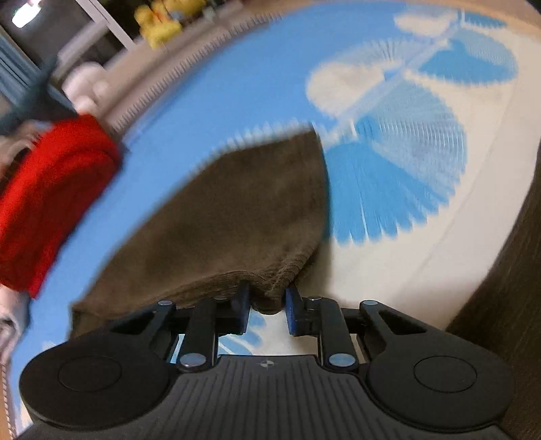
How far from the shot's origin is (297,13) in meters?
0.694

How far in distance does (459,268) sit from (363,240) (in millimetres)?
90

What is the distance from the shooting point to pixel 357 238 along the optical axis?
0.215 m

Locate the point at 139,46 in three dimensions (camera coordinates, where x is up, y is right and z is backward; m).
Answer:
(1.313, -0.942, -1.306)

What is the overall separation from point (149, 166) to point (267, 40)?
0.536 meters

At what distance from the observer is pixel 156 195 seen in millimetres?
420

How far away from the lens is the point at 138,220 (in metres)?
0.411

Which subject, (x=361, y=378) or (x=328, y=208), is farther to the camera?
(x=328, y=208)

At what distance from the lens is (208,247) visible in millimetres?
238

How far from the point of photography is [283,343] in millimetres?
197

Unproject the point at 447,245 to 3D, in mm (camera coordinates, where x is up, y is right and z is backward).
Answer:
(-15, 147, -170)

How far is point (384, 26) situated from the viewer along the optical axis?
1.280 feet

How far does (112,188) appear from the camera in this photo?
570 mm

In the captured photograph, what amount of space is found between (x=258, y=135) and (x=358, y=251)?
24.1cm

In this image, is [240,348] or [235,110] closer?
[240,348]

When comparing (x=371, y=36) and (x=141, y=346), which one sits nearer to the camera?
(x=141, y=346)

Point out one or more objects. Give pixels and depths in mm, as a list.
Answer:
- brown pants [236,210]: 245 mm
- bed [236,85]: 517 mm

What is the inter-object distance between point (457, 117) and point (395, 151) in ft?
0.336
